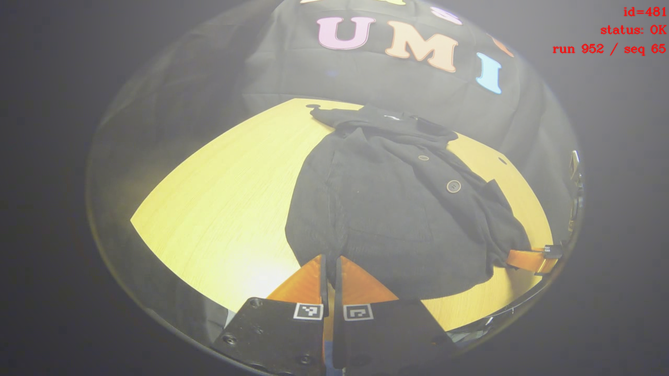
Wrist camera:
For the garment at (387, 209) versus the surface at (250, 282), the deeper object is the garment at (387, 209).
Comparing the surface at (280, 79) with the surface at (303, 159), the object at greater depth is the surface at (280, 79).
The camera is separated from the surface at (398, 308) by 5.9 cm.
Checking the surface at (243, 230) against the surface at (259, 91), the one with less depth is the surface at (243, 230).
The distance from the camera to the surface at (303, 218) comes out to 16.6 cm.
